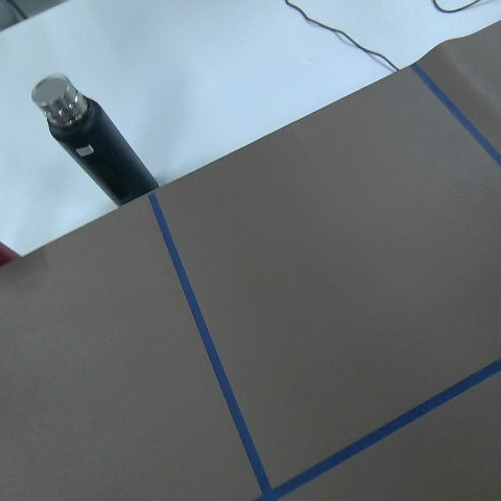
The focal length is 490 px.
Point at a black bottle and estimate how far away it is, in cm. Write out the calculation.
Position in the image: (96, 145)
Edges: (71, 157), (112, 122)
Apparent span = √((112 − 71)² + (157 − 122)²) = 54 px
True span ≈ 6.9 cm
Depth = focal length × true span / apparent span = 490 × 6.9 / 54 = 62.6 cm
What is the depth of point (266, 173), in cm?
63.0
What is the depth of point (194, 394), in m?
0.510
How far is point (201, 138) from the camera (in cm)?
81.4
